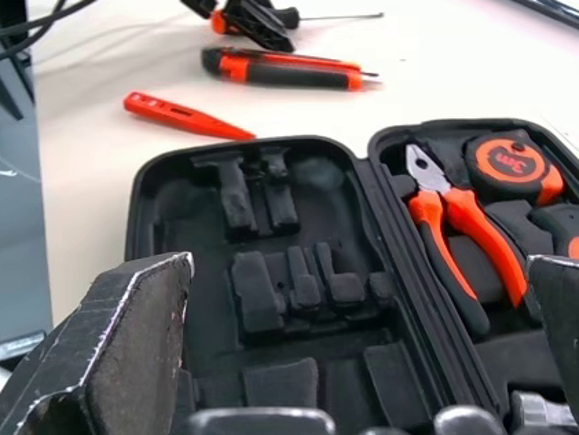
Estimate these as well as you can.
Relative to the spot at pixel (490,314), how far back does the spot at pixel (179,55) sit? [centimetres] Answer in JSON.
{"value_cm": 21.7}
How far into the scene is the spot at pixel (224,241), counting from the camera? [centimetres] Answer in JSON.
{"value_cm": 32.9}
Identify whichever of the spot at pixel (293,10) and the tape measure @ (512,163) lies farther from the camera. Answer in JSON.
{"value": "spot at pixel (293,10)"}
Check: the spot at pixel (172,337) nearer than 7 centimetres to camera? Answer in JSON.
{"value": false}
